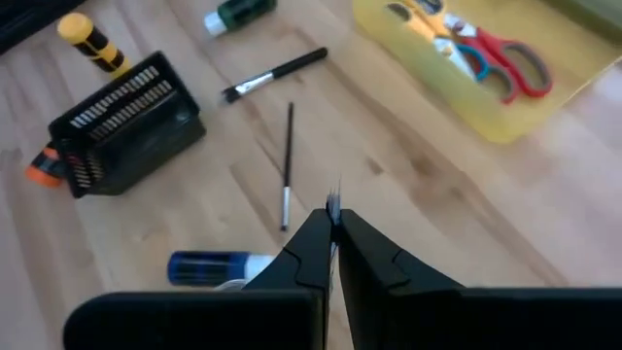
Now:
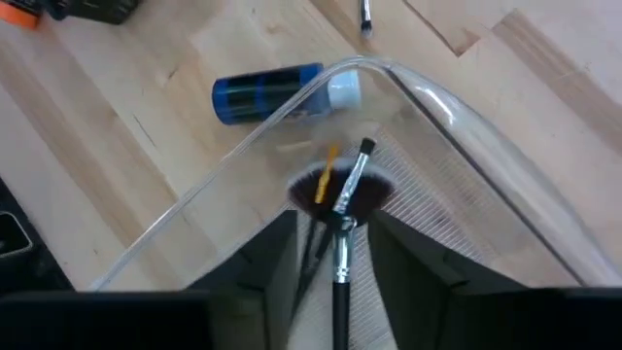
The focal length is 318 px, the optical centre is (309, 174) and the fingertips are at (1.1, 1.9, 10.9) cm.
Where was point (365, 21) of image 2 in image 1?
[283, 225]
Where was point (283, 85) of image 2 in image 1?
[217, 261]
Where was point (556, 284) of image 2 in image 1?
out of view
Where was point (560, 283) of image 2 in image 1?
out of view
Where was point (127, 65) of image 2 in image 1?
[115, 225]
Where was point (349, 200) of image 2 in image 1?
out of view
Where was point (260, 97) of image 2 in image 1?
[201, 270]
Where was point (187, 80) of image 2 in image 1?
[155, 242]
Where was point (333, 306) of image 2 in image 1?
out of view
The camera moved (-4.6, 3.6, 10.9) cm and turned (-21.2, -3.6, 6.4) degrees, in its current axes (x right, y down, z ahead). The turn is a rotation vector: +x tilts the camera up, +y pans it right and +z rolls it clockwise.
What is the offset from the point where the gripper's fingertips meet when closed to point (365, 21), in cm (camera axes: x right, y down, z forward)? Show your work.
In image 1: (283, 225)
Lens distortion: small
Without the rotation = (283, 225) rotated by (21.2, 3.6, -6.4) degrees = (302, 108)
Parallax in y = 108 - 21 = 87 px
Pixels from centre = 108 - 174 = -66 px
Depth = (focal length * move down - pixels from centre * move ahead) / parallax = (318 * 3.6 - (-66) * 10.9) / 87 = (1144.8 - (-719.4)) / 87 = 1864.2 / 87 = 21.4 cm
Right of the camera = (x - centre x) * depth / focal length = (365 - 309) * 21.4 / 318 = 3.8 cm
Down from the camera = (y - centre y) * depth / focal length = (21 - 174) * 21.4 / 318 = -10.3 cm
From the fingertips = (right, down, depth) - fingertips = (3.8, -10.3, 21.4) - (1.1, 1.9, 10.9) = (2.7, -12.2, 10.5) cm
Between the fingers? no
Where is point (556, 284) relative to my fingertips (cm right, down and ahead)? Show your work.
In image 1: out of view, so can't triangulate
Depth by eye ≈ 19.6 cm
Right of the camera ≈ 15.5 cm
Down from the camera ≈ 6.9 cm
From the fingertips = (right, down, depth) - fingertips = (15.5, 6.9, 19.6) - (1.1, 1.9, 10.9) = (14.4, 5.0, 8.7) cm
Between the fingers? no
